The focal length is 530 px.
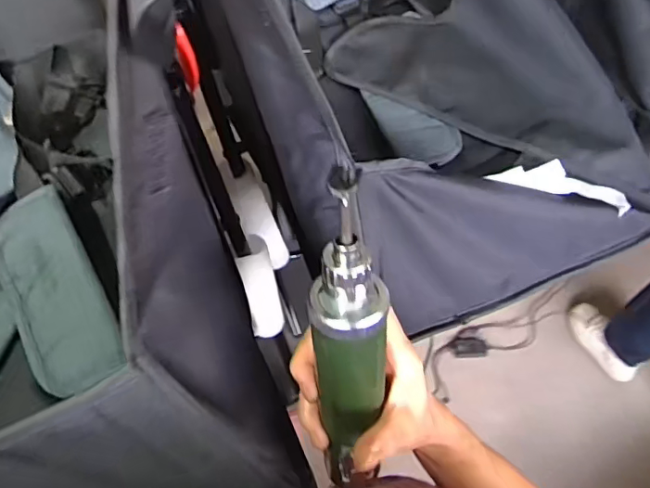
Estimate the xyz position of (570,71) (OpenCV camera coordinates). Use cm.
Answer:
(25.7, -18.0, 53.7)

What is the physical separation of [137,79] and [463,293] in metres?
0.304

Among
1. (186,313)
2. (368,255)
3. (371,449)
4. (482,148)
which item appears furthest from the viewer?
(482,148)

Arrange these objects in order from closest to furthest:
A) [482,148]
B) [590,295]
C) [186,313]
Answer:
[186,313] → [482,148] → [590,295]

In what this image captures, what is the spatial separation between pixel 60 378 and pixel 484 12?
1.815 ft

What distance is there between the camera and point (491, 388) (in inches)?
63.38

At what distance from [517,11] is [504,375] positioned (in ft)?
4.284

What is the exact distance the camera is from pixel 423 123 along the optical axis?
0.545 m

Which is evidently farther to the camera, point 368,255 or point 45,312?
point 45,312

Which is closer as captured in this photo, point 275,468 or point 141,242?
point 141,242

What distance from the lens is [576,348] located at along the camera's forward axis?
1617mm

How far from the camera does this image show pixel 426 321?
0.423 meters

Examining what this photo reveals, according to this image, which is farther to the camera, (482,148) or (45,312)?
(482,148)

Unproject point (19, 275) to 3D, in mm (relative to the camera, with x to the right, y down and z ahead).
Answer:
(-257, 26, 467)

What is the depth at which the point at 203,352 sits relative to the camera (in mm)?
322

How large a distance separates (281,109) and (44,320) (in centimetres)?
26.8

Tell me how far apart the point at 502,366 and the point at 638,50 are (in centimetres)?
128.9

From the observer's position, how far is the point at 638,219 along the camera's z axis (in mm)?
464

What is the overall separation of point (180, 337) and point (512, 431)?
153.3cm

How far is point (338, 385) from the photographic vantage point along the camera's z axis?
0.986 ft

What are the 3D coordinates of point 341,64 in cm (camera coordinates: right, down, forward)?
(1.9, -20.1, 59.5)

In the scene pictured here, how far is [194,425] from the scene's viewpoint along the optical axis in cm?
30.4

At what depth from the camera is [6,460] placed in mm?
300
